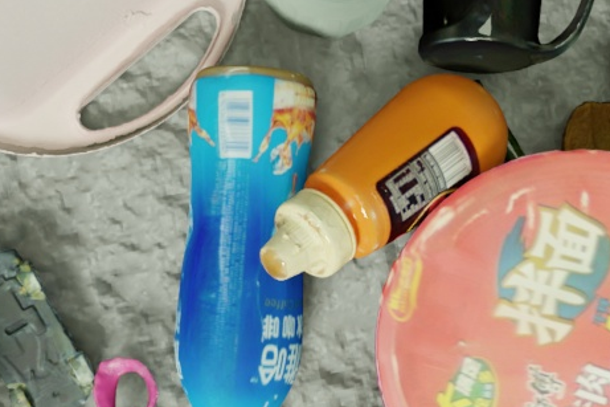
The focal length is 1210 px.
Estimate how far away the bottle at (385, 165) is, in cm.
59.5
